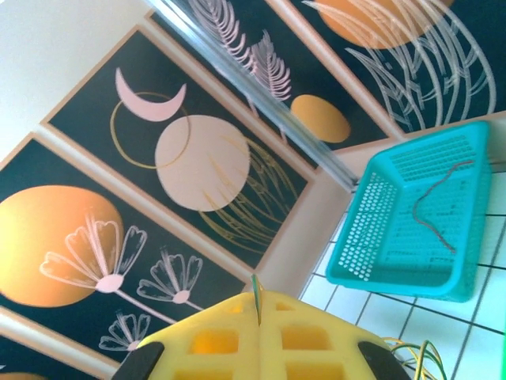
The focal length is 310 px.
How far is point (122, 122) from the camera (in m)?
0.730
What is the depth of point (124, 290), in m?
0.721
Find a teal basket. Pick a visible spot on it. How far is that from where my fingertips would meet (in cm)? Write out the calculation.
Where the fingertips would meet: pixel (259, 308), depth ≈ 9.3 cm
Teal basket: pixel (387, 252), depth ≈ 67.8 cm
Ahead = object depth - fingertip depth = 67.8 - 9.3 = 58.5 cm
Right of the fingertips ≈ 29.3 cm
Down from the fingertips ≈ 9.5 cm
Distance = sqrt(ahead^2 + right^2 + down^2) = sqrt(58.5^2 + 29.3^2 + 9.5^2) = 66.1 cm
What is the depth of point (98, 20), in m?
0.714
